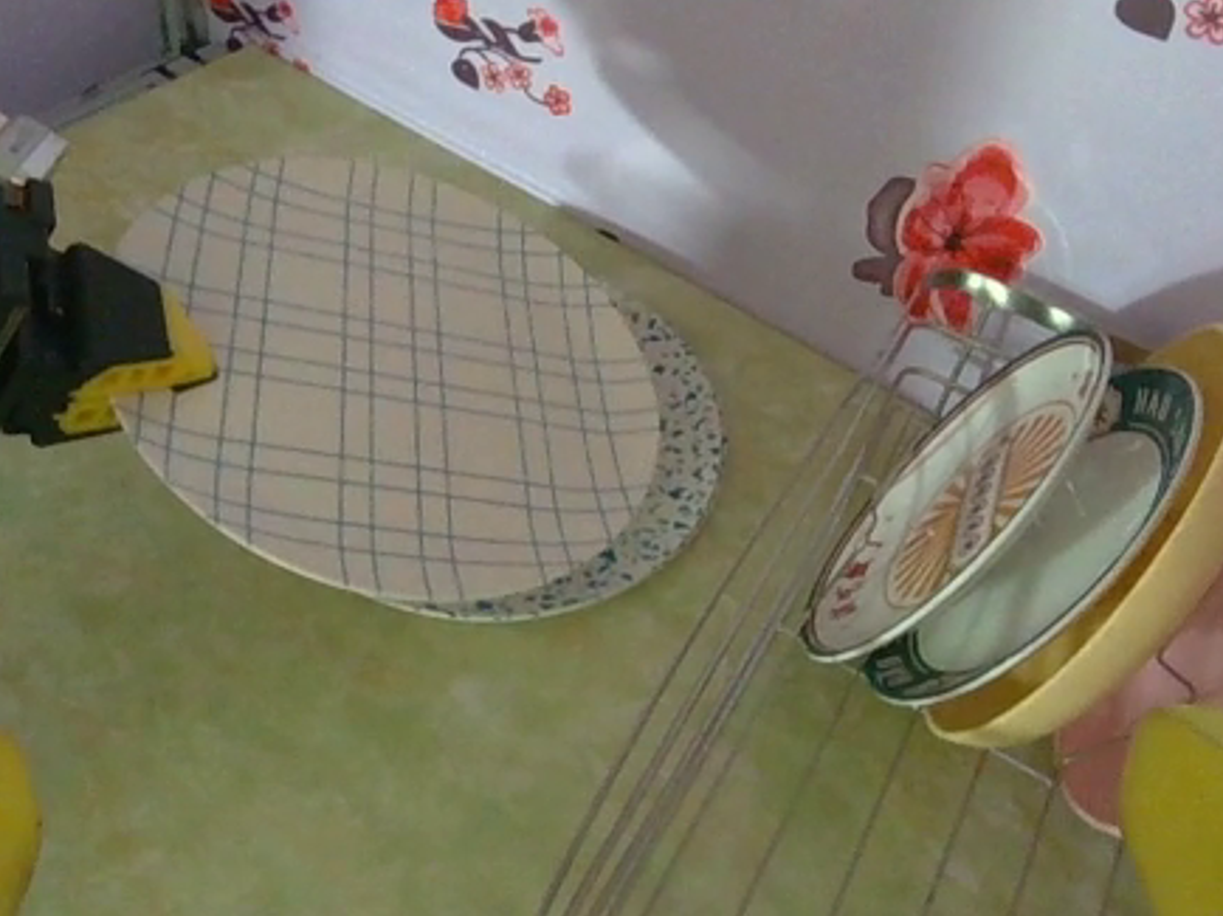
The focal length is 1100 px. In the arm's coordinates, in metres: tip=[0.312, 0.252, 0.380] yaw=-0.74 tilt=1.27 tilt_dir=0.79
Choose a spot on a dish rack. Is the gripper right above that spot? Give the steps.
Dish rack: pixel (784, 849)
Where the gripper would land: below the picture
Error right in the picture ≈ 0.127 m
Error up in the picture ≈ 0.147 m
Picture right, in the arm's axes = (cos(yaw), sin(yaw)) = (cos(-0.74), sin(-0.74)) = (0.738, -0.674)
Picture up, in the arm's axes = (-sin(yaw), cos(yaw)) = (0.674, 0.738)
Move = error right × picture right + error up × picture up = 0.127 × (0.738, -0.674) + 0.147 × (0.674, 0.738) = (0.193, 0.023) m
Goal = tip + move = (0.312, 0.252) + (0.193, 0.023) = (0.505, 0.275) m
Distance to move = √(0.193² + 0.023²) = 0.194 m
Lined up (within 0.02 m)? 0.194 ≥ 0.02, so no
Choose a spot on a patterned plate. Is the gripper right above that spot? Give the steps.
Patterned plate: pixel (426, 426)
Where the gripper would land: below the picture
Error right in the picture ≈ -0.033 m
Error up in the picture ≈ 0.282 m
Picture right, in the arm's axes = (cos(yaw), sin(yaw)) = (cos(-0.74), sin(-0.74)) = (0.738, -0.674)
Picture up, in the arm's axes = (-sin(yaw), cos(yaw)) = (0.674, 0.738)
Move = error right × picture right + error up × picture up = -0.033 × (0.738, -0.674) + 0.282 × (0.674, 0.738) = (0.166, 0.230) m
Goal = tip + move = (0.312, 0.252) + (0.166, 0.230) = (0.478, 0.482) m
Distance to move = √(0.166² + 0.230²) = 0.284 m
Lined up (within 0.02 m)? 0.284 ≥ 0.02, so no
